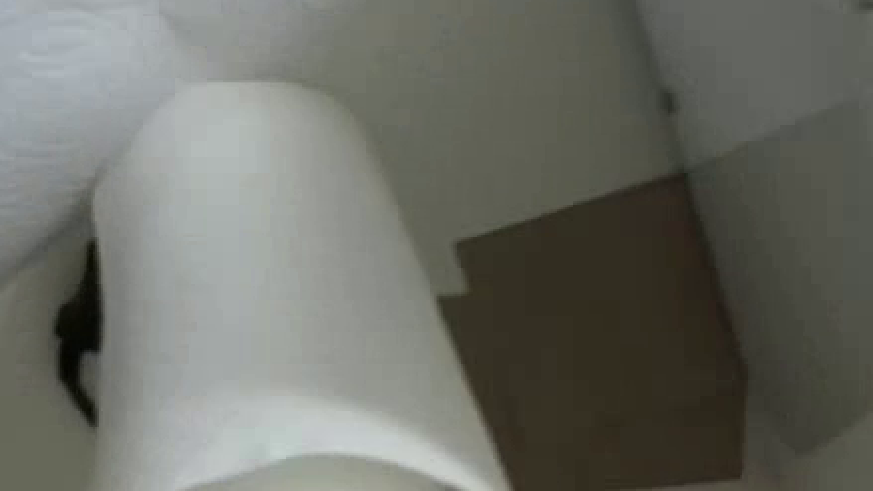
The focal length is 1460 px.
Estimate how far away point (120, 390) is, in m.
0.355
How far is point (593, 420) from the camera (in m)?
0.606
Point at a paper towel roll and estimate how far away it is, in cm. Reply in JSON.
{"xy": [295, 450], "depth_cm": 29.5}
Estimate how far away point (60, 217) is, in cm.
53.4
